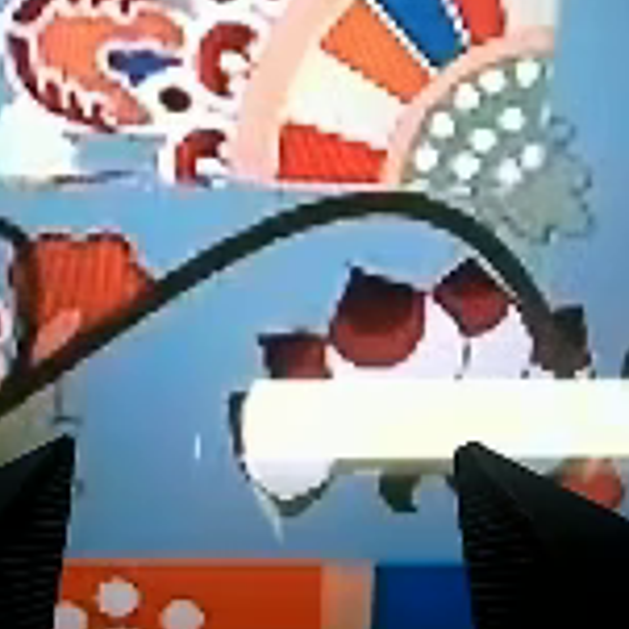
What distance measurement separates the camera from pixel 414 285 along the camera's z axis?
0.301 m

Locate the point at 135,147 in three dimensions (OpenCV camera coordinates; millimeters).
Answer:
(-52, -48, 274)

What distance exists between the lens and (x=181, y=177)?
10.98 inches

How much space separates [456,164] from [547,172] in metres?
0.029

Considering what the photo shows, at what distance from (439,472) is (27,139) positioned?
0.168 metres

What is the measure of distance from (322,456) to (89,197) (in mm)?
111

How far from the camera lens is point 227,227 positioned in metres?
0.285

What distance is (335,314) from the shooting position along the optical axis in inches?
11.75

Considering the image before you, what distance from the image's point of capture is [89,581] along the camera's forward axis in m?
0.305

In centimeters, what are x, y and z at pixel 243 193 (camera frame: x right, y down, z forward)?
(-2.1, -3.6, 28.4)

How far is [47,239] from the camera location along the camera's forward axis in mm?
275

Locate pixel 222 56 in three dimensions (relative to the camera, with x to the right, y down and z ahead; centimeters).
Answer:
(-2.6, -7.4, 27.3)

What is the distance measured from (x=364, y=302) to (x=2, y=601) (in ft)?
0.588

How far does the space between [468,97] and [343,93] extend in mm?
37

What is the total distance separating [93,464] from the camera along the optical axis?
0.295 m

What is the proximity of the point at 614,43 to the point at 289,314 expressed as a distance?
0.123 metres

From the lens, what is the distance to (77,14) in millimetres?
262

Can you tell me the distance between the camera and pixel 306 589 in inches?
12.60
